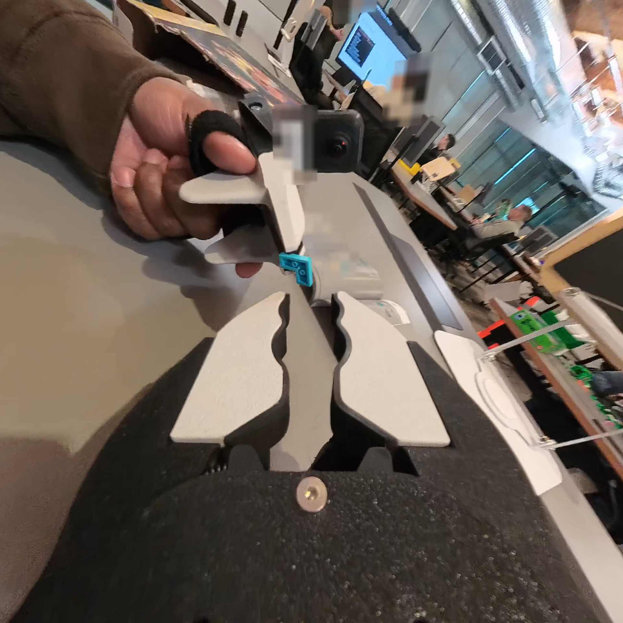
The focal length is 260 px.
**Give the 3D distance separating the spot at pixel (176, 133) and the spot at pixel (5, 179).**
12.1 cm

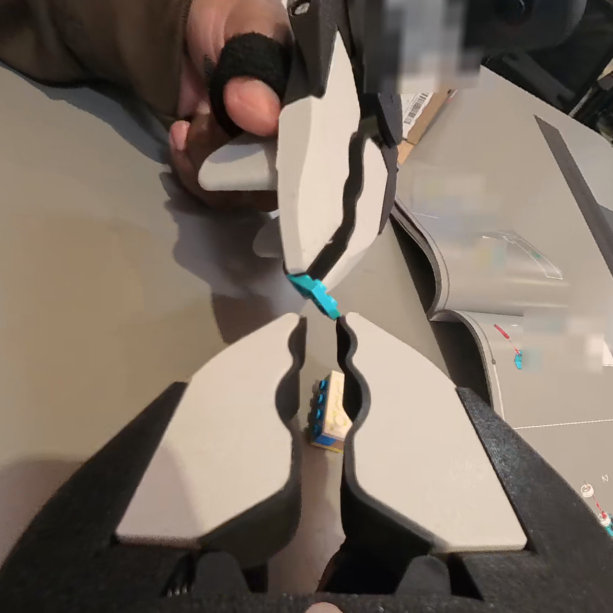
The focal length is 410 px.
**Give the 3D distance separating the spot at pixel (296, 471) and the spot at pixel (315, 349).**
14.6 cm

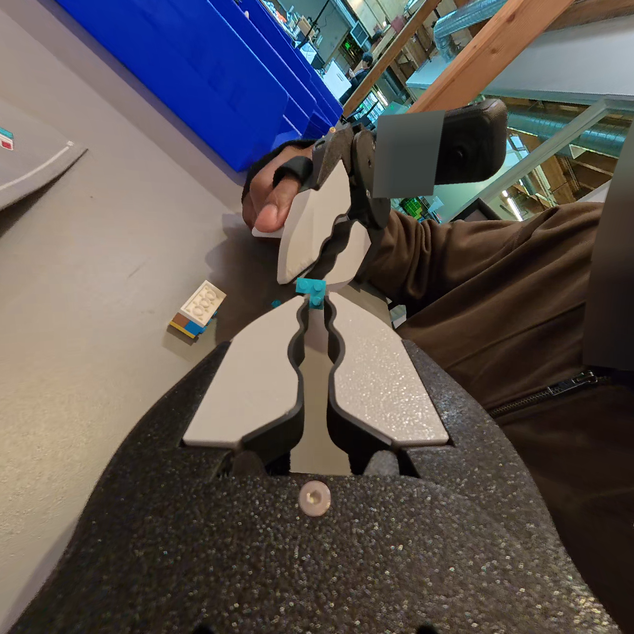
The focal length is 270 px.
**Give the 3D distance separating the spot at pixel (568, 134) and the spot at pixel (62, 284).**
349.4 cm

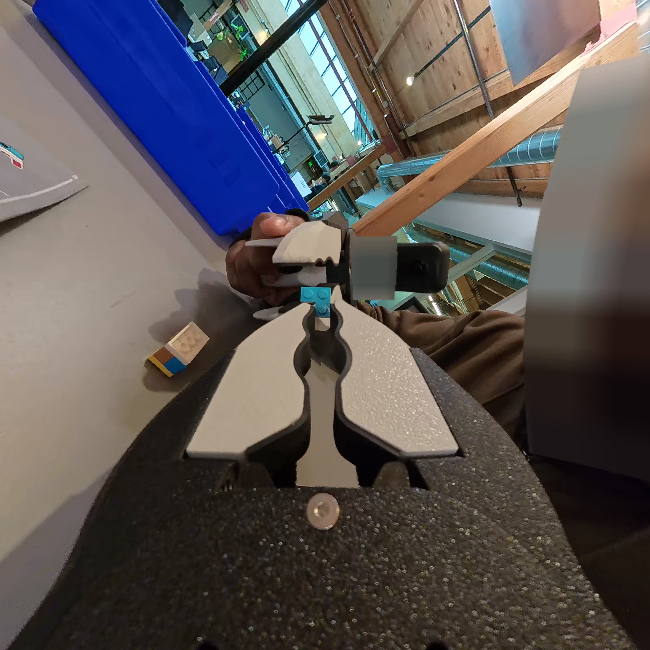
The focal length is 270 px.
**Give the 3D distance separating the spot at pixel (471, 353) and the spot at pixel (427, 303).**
444.9 cm

